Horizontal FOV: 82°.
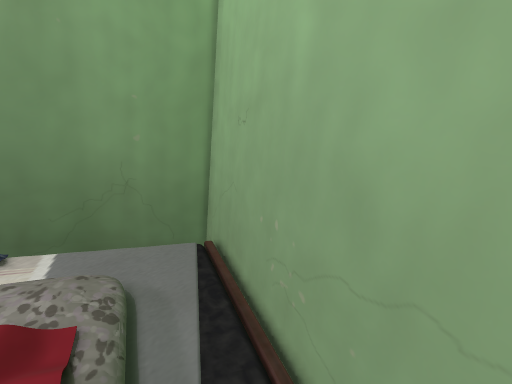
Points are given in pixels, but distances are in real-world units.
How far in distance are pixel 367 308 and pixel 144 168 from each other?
982 millimetres

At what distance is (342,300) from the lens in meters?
0.463

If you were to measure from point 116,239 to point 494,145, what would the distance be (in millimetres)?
1229

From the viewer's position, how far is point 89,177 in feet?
3.569

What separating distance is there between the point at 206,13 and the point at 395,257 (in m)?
1.092

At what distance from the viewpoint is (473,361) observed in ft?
0.932

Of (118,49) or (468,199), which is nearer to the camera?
(468,199)

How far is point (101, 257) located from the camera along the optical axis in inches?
37.52

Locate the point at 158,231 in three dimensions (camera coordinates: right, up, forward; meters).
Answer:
(-0.412, -0.167, 1.242)

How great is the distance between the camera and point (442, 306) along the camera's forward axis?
12.28 inches

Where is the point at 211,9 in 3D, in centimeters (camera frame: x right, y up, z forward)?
(-16.5, 67.6, 108.7)

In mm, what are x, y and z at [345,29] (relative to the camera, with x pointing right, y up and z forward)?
(136, 247, 446)

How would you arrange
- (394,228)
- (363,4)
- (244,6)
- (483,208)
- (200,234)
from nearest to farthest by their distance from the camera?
1. (483,208)
2. (394,228)
3. (363,4)
4. (244,6)
5. (200,234)

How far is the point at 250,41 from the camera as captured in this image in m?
0.803

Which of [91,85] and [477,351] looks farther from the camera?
[91,85]

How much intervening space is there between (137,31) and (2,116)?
20.39 inches

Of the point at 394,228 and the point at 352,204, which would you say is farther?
the point at 352,204

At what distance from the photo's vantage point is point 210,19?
1095mm

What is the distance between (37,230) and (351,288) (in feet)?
3.715

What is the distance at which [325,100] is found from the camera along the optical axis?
0.495 metres

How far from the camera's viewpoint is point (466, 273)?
289 mm

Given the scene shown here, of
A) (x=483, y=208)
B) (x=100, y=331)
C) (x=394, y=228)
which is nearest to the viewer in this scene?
(x=483, y=208)

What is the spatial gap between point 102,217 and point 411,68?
1.143m
